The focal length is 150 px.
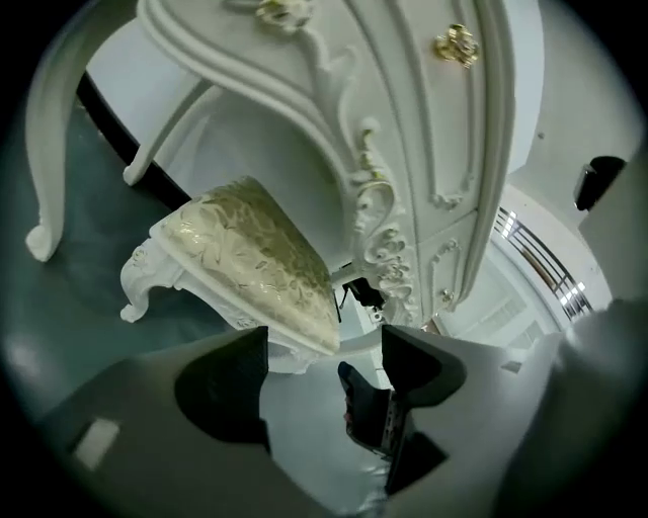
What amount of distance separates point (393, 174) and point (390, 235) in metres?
0.067

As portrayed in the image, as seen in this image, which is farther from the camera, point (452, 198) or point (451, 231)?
point (451, 231)

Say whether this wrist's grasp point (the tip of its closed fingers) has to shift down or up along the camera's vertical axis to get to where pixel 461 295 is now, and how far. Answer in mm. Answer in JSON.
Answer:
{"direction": "down", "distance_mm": 57}

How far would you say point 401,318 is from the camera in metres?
0.344

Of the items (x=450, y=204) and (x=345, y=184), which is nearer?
(x=345, y=184)

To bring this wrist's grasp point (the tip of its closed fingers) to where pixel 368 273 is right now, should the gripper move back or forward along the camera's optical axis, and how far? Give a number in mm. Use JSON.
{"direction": "forward", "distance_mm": 91}

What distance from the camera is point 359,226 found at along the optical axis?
0.141 m

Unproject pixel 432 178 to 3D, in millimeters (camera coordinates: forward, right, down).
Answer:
(120, 103, -75)

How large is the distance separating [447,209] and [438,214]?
0.013 metres

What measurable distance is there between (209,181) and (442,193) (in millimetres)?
595

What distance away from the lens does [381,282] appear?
0.729 ft

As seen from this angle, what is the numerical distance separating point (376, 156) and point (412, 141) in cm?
3.5

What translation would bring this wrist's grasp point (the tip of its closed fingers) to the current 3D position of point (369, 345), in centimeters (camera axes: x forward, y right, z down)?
(40.4, 15.3, 28.2)

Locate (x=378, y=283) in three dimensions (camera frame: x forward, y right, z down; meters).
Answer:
(0.226, 0.080, 0.043)

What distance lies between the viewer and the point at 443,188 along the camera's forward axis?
5.16 inches

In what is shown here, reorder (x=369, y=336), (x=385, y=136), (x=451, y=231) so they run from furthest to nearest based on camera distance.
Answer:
1. (x=369, y=336)
2. (x=451, y=231)
3. (x=385, y=136)

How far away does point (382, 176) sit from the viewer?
0.109m

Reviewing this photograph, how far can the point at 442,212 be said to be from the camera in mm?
158

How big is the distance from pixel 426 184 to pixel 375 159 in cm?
6.8

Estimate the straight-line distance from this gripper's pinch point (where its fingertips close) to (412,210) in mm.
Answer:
136

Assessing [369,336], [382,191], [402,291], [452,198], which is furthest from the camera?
[369,336]

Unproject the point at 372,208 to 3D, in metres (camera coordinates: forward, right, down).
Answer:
(0.128, 0.041, -0.042)

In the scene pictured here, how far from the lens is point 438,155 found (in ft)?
0.337

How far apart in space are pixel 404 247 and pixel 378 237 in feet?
0.168

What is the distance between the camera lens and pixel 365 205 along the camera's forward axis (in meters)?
0.125

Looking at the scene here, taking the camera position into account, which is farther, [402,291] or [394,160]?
[402,291]

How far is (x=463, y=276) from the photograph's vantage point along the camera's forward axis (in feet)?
0.894
